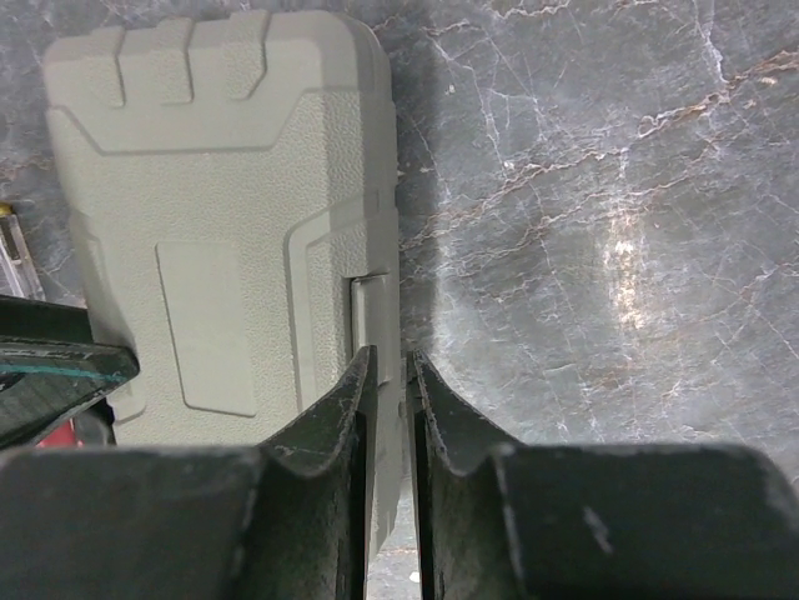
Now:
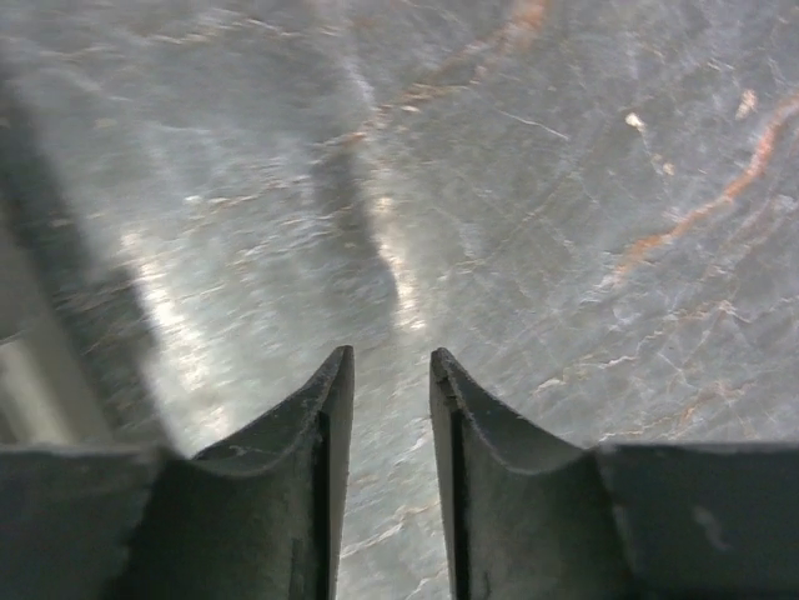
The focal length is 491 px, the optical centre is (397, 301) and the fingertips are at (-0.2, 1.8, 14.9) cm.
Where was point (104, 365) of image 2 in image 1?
[403, 301]
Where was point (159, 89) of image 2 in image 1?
[505, 59]
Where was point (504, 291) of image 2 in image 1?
out of view
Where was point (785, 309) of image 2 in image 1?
out of view
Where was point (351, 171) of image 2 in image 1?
[679, 148]
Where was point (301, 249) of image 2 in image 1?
[603, 223]
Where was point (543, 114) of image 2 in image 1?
out of view
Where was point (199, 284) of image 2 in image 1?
[496, 243]
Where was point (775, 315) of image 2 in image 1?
out of view
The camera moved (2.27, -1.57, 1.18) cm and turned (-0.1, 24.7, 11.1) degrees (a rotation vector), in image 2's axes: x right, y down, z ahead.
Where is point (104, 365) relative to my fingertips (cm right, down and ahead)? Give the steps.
Same point in image 1: (403, 301)
Lens distortion: small
Corrected for the turn = (403, 301) rotated by (0.1, -24.7, -11.1) degrees = (180, 321)
Shift in x = 180 - 104 = 76 px
Pixels from centre = 180 - 397 = -217 px
Depth = (focal length × move right - pixels from centre × move ahead) / shift = (491 × 2.27 - (-217) × 1.18) / 76 = (1114.57 - (-256.06)) / 76 = 1370.63 / 76 = 18.0 cm
Right of the camera ≈ -10.9 cm
Down from the camera ≈ 2.4 cm
From the fingertips = (right, down, depth) - fingertips = (-10.9, 2.4, 18.0) - (-0.2, 1.8, 14.9) = (-10.7, 0.6, 3.1) cm
Between the fingers? no
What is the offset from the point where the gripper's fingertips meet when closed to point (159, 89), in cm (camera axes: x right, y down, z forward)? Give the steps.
Same point in image 1: (505, 59)
Lens distortion: small
Corrected for the turn = (505, 59) rotated by (0.1, -24.7, -11.1) degrees = (241, 57)
Shift in x = 241 - 159 = 82 px
Pixels from centre = 241 - 397 = -156 px
Depth = (focal length × move right - pixels from centre × move ahead) / shift = (491 × 2.27 - (-156) × 1.18) / 82 = (1114.57 - (-184.08)) / 82 = 1298.65 / 82 = 15.8 cm
Right of the camera ≈ -7.7 cm
Down from the camera ≈ -6.9 cm
From the fingertips = (right, down, depth) - fingertips = (-7.7, -6.9, 15.8) - (-0.2, 1.8, 14.9) = (-7.5, -8.7, 0.9) cm
Between the fingers? no
